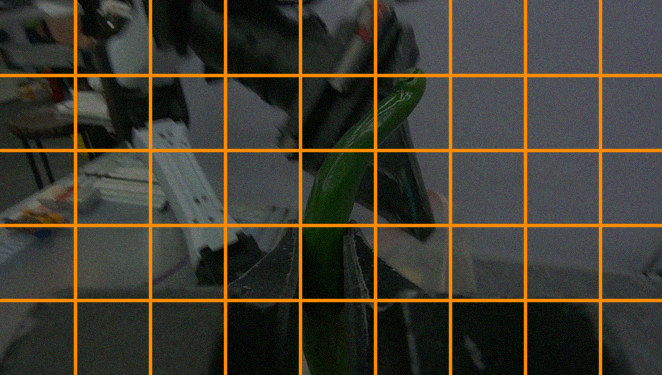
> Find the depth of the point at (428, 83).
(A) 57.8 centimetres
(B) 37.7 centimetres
(A) 57.8 centimetres
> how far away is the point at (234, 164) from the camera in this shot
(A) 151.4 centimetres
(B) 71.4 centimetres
(B) 71.4 centimetres
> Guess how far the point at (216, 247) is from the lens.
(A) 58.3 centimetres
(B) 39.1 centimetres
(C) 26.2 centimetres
(B) 39.1 centimetres
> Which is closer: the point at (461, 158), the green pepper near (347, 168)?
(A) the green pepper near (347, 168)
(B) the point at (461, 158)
(A) the green pepper near (347, 168)
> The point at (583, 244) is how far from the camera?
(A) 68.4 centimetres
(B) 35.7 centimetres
(A) 68.4 centimetres
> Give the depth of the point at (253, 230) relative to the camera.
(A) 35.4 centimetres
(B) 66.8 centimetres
(B) 66.8 centimetres
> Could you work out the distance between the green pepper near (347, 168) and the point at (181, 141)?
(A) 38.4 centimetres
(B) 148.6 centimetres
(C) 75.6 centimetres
(A) 38.4 centimetres
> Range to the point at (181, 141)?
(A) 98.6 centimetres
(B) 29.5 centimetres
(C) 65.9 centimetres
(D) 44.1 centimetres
(D) 44.1 centimetres
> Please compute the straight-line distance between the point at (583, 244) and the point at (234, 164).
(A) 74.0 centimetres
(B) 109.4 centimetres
(A) 74.0 centimetres
